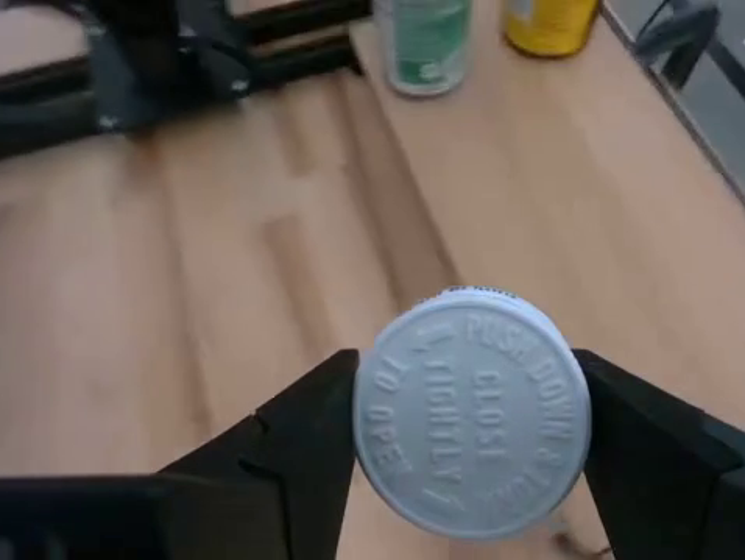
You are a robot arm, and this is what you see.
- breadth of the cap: 4.4 centimeters
